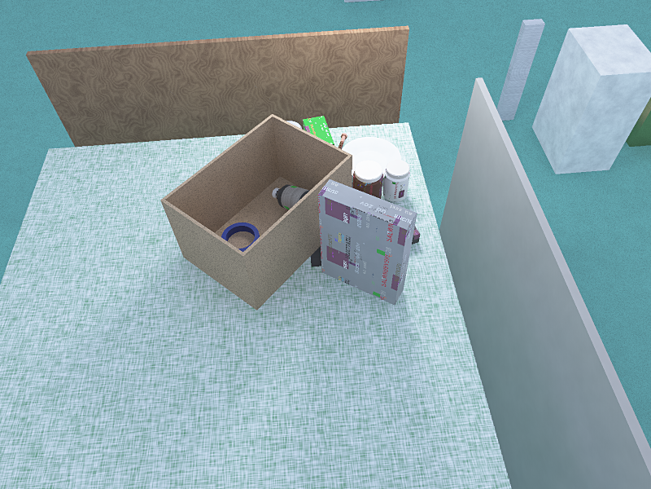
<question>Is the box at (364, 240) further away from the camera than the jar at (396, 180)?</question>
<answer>No</answer>
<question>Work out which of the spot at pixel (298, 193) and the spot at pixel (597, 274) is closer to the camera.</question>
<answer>In this photo, of the spot at pixel (298, 193) and the spot at pixel (597, 274), the one closer to the camera is the spot at pixel (298, 193).</answer>
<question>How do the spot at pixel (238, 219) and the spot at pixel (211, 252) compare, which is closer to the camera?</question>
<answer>Depth-wise, of the spot at pixel (238, 219) and the spot at pixel (211, 252), the nearer is the spot at pixel (211, 252).</answer>
